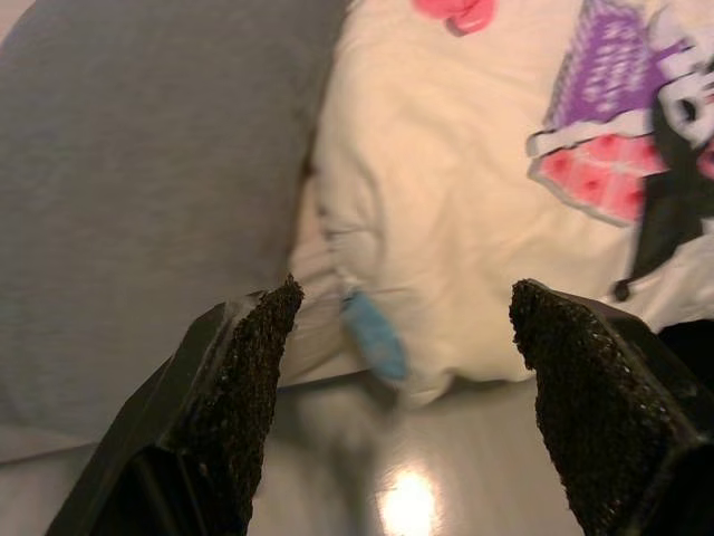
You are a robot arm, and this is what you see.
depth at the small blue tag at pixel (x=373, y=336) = 12.6 in.
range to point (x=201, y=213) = 9.1 in.
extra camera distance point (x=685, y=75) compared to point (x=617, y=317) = 10.1 in.
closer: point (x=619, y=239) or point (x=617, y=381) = Point (x=617, y=381).
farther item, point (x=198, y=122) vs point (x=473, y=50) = Point (x=473, y=50).
